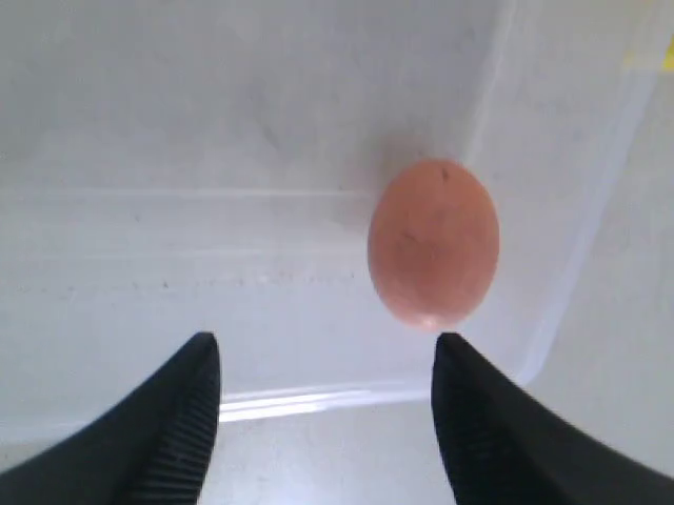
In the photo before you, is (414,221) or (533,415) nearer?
(533,415)

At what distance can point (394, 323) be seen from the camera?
0.23 meters

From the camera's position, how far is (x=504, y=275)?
23.4 centimetres

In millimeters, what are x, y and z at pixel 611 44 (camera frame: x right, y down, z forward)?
(102, -69, 194)

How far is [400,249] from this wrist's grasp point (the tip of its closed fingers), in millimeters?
52

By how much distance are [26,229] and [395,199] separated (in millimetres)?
122

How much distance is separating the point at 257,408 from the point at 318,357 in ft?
0.12

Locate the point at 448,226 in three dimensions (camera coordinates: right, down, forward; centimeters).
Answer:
(3.4, -0.1, 15.5)

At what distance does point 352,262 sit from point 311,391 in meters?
0.07

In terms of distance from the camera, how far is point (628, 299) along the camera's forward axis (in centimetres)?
26.0

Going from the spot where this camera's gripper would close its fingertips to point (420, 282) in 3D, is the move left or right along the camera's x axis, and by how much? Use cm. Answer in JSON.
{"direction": "right", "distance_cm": 2.7}

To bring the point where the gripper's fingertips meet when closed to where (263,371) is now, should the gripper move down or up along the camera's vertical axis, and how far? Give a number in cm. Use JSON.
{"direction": "down", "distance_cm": 3.0}

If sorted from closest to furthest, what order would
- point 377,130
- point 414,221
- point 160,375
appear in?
point 160,375 → point 414,221 → point 377,130

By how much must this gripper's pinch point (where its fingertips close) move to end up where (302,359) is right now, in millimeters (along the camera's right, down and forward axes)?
(-14, 25, 108)

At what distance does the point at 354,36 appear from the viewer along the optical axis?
17.3 centimetres

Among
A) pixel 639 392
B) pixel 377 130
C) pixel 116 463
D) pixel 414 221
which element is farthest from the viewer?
pixel 639 392

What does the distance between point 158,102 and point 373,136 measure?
0.07 m

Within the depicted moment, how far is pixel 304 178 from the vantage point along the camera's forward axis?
7.49 inches

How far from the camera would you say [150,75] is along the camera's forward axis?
0.16 metres

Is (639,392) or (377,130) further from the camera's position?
(639,392)

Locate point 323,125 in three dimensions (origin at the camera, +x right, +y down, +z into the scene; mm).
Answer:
(-4, -37, 183)

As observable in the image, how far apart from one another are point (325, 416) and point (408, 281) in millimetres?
118

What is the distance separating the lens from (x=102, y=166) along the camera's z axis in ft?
0.56

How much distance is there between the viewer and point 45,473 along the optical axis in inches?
2.63

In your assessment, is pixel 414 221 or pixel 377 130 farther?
pixel 377 130

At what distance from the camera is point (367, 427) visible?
25.9cm

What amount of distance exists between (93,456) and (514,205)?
7.33 inches
